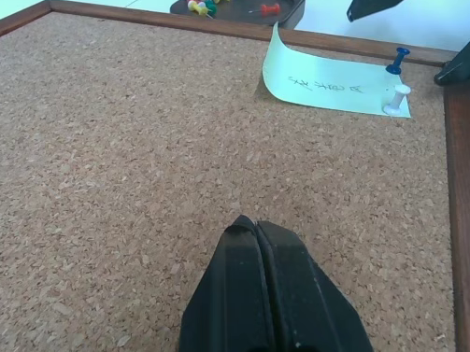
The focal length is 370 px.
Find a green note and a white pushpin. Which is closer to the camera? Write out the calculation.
Green note: pixel (300, 77), depth ~ 18.3 cm
White pushpin: pixel (391, 109), depth ~ 16.2 cm
Depths: 16.2 < 18.3
Closer: white pushpin
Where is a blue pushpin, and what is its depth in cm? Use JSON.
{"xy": [393, 68], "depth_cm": 18.8}
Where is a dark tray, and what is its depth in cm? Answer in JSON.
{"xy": [235, 9], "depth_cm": 26.6}
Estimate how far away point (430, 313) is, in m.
0.094
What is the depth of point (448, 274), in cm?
10.3
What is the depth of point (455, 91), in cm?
17.2
